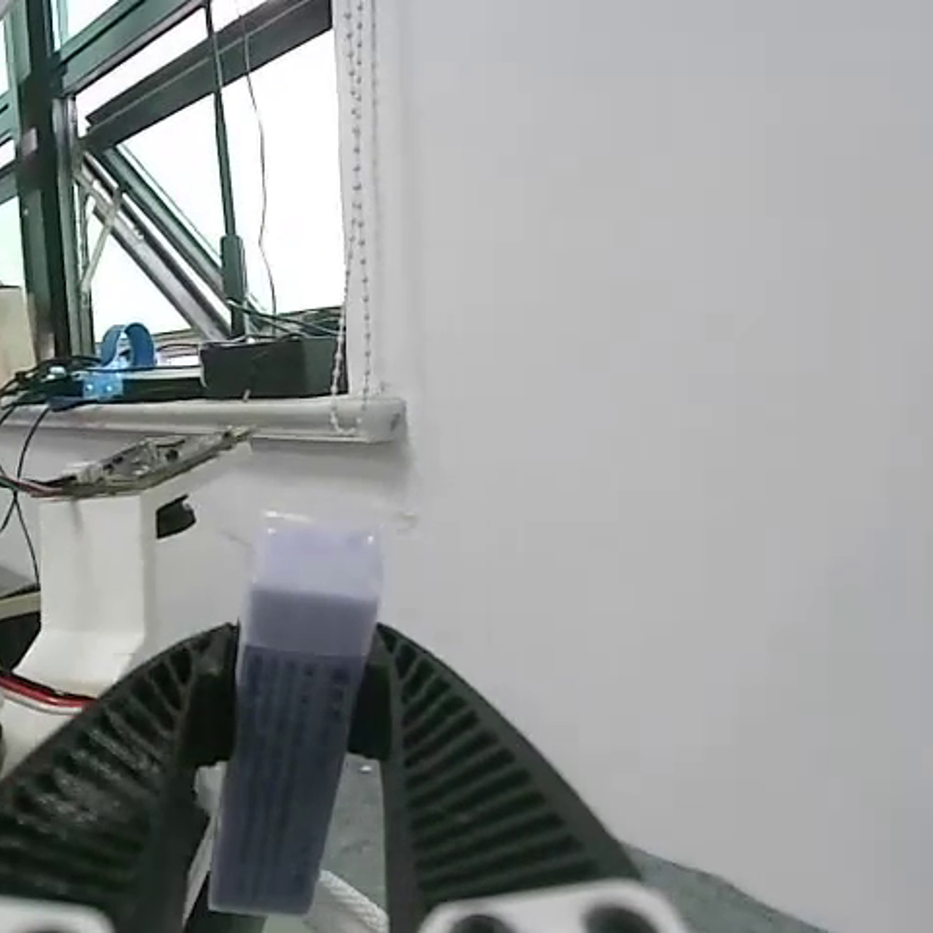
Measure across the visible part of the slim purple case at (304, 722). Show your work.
Real span: about 1.6 cm
Edge pixels: (237, 710), (348, 730)
Span in pixels = sqrt((348 - 237)^2 + (730 - 710)^2) = 113 px
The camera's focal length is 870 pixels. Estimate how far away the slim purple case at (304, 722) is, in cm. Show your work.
Distance from the camera = focal length * real span / span in pixels = 870 * 1.6 / 113 = 12.3 cm
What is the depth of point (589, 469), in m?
0.577
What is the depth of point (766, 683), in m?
0.495
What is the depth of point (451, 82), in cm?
63.5
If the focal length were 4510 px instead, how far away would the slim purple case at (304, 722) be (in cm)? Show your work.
Distance from the camera = focal length * real span / span in pixels = 4510 * 1.6 / 113 = 63.9 cm
